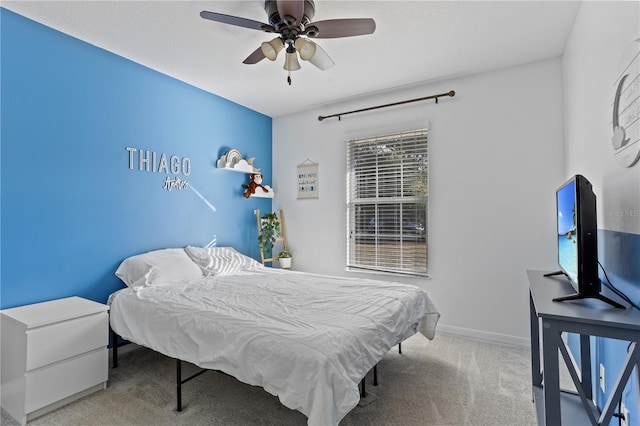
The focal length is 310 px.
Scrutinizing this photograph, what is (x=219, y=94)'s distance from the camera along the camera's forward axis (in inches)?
154

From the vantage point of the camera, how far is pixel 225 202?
408cm

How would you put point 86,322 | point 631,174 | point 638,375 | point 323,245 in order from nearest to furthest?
1. point 638,375
2. point 631,174
3. point 86,322
4. point 323,245

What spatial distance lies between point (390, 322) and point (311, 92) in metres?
2.89

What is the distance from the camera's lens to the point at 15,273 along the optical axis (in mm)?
2307

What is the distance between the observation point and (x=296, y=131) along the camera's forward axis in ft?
15.1

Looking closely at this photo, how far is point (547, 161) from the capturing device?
9.91ft

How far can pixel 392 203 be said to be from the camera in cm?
385

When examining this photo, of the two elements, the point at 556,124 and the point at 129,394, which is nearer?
the point at 129,394

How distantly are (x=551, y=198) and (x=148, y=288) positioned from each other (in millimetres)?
3755

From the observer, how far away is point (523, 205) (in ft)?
10.2

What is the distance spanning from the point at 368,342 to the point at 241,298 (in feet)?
3.61

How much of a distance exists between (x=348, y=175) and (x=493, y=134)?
1715mm

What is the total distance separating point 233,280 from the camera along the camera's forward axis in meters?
3.07

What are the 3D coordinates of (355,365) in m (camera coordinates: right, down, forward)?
(0.19, 0.80, 1.64)

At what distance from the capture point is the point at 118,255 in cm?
294

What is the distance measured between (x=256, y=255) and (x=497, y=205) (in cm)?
311

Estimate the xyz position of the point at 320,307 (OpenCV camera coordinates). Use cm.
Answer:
(0, 66, 220)

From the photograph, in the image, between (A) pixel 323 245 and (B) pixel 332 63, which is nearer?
(B) pixel 332 63

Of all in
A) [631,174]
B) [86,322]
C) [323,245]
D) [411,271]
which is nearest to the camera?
[631,174]

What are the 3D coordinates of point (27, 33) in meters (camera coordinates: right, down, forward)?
(-2.23, -1.37, 2.40)

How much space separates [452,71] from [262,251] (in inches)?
124

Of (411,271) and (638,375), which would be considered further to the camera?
(411,271)
